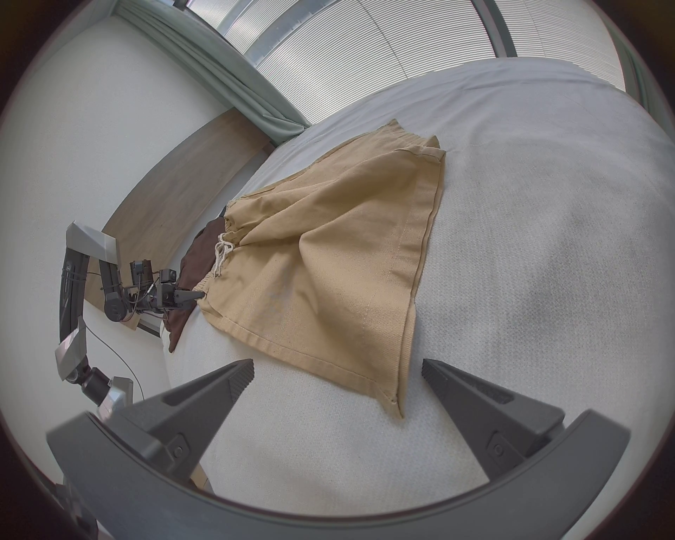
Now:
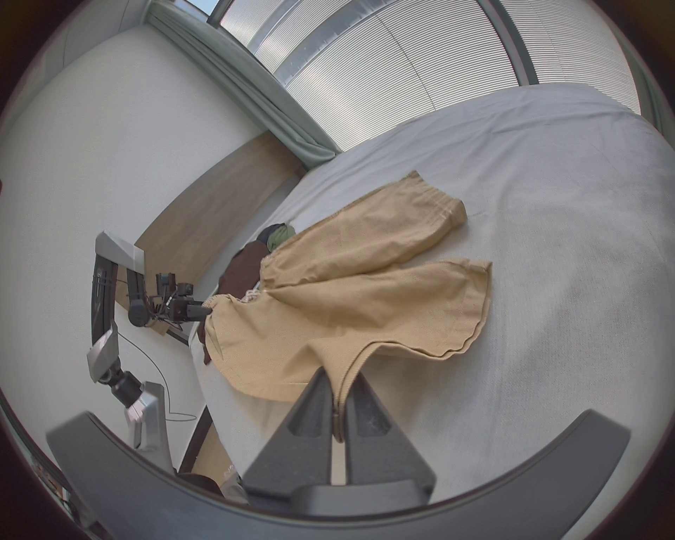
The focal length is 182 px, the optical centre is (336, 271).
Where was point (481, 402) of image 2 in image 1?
[472, 372]
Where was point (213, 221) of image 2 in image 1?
[177, 204]
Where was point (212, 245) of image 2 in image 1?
[177, 230]
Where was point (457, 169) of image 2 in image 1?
[425, 119]
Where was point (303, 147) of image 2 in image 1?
[271, 122]
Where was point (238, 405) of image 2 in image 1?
hidden
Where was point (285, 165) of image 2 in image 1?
[252, 142]
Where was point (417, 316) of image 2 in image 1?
[375, 260]
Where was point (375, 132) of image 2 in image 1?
[346, 104]
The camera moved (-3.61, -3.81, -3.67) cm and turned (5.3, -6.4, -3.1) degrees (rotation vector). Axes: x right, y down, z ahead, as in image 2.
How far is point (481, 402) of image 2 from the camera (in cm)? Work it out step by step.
Same point in image 1: (472, 372)
Lens distortion: too large to triangulate
Depth by eye ≈ 9.7 cm
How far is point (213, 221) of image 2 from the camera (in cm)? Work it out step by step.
Same point in image 1: (177, 204)
Lens distortion: too large to triangulate
Depth by eye ≈ 89.7 cm
